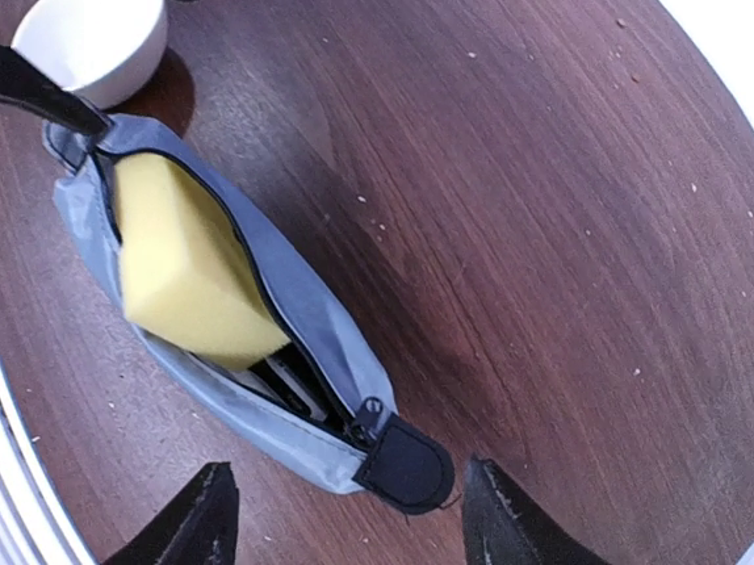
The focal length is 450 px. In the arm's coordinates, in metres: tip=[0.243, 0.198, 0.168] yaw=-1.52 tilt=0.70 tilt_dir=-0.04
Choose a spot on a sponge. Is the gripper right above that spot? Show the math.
Sponge: at (185, 263)
Where the gripper would land: (338, 446)
Gap right in the image ≈ -0.049 m
Gap up in the image ≈ 0.061 m
Image right, in the arm's axes = (cos(yaw), sin(yaw)) = (cos(-1.52), sin(-1.52)) = (0.051, -0.999)
Image up, in the arm's axes = (-sin(yaw), cos(yaw)) = (0.999, 0.051)
Move = gap right × image right + gap up × image up = -0.049 × (0.051, -0.999) + 0.061 × (0.999, 0.051) = (0.058, 0.052) m
New position = tip + move = (0.243, 0.198) + (0.058, 0.052) = (0.301, 0.250) m
Length of the move = √(0.058² + 0.052²) = 0.078 m
Lined up (within 0.02 m)? 0.078 ≥ 0.02, so no
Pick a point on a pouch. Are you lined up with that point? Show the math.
Pouch: at (310, 316)
Where the gripper would land: (338, 446)
Gap right in the image ≈ -0.009 m
Gap up in the image ≈ 0.048 m
Image right, in the arm's axes = (cos(yaw), sin(yaw)) = (cos(-1.52), sin(-1.52)) = (0.051, -0.999)
Image up, in the arm's axes = (-sin(yaw), cos(yaw)) = (0.999, 0.051)
Move = gap right × image right + gap up × image up = -0.009 × (0.051, -0.999) + 0.048 × (0.999, 0.051) = (0.047, 0.011) m
New position = tip + move = (0.243, 0.198) + (0.047, 0.011) = (0.290, 0.209) m
Length of the move = √(0.047² + 0.011²) = 0.048 m
Lined up (within 0.02 m)? 0.048 ≥ 0.02, so no
